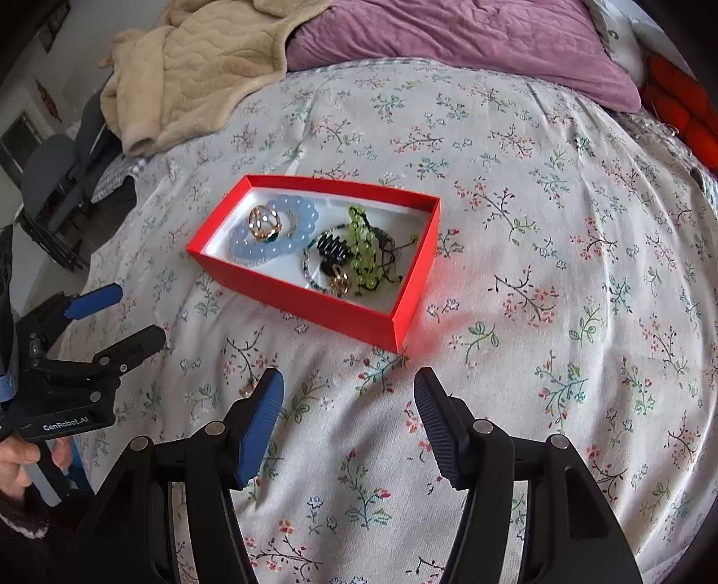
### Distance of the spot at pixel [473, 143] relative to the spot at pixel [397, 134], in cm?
Straight line: 9.1 cm.

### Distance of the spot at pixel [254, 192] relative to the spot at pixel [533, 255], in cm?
Straight line: 25.6 cm.

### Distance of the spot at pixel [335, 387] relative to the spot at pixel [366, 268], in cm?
Straight line: 8.1 cm.

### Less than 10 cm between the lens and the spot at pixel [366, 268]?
nope

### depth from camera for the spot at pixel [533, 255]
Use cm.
It's roughly 18.9 cm from the lens.

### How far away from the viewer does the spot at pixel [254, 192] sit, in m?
That's 0.237 m.

